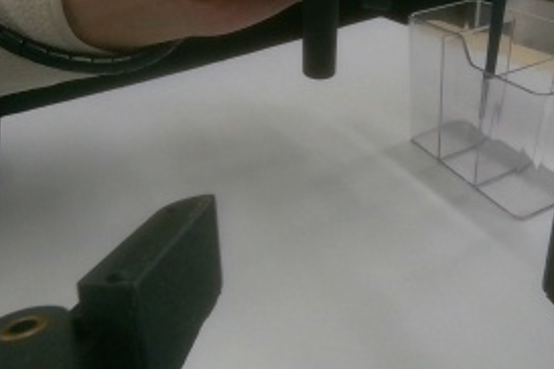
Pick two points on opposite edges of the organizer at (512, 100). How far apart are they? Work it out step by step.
Actual size ≈ 11.9 cm
Edges: (475, 186), (522, 12)
Size in the image = √((522 - 475)² + (186 - 12)²) = 180 px
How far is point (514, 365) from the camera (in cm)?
19.9
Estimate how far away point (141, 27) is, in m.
0.254
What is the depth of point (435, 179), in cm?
31.7
